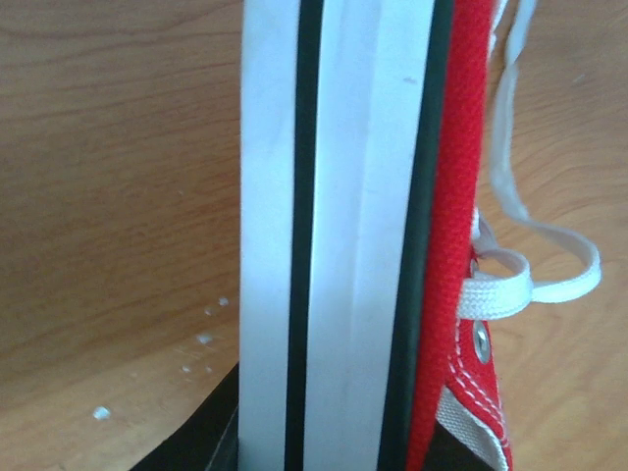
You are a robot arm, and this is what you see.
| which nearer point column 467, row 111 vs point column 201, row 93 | Point column 467, row 111 |
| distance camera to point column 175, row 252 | 5.7 in |
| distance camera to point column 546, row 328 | 7.9 in |
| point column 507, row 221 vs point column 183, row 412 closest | Point column 183, row 412 |
